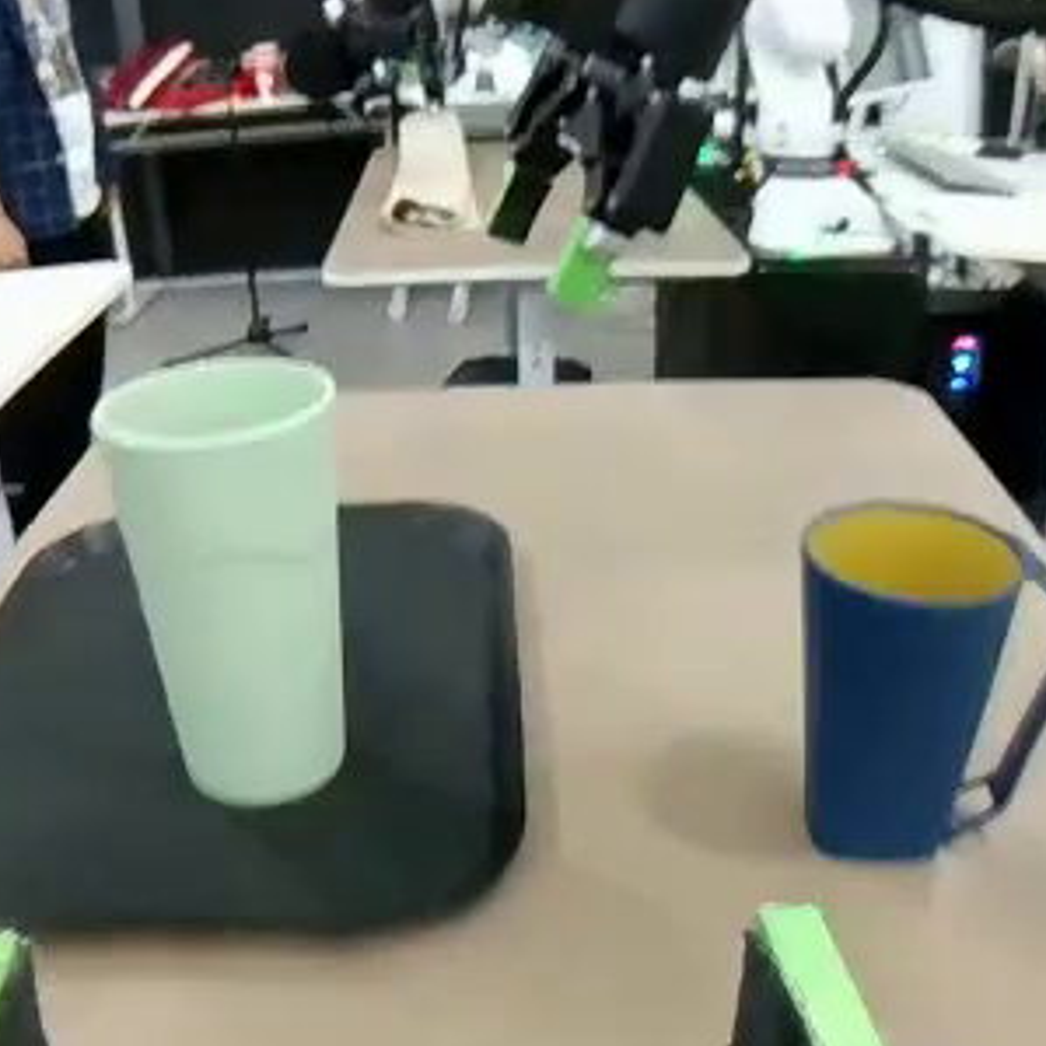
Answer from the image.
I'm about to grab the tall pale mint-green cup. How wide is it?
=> 7.6 cm.
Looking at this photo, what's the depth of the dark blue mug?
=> 39.3 cm.
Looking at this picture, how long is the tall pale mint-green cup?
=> 17.5 cm.
